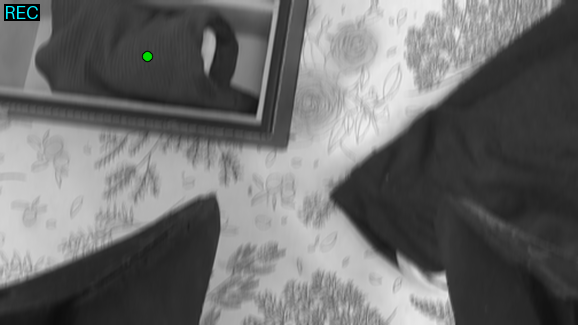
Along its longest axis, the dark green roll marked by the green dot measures 95 mm.
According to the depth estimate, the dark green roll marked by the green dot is 236 mm from the camera.
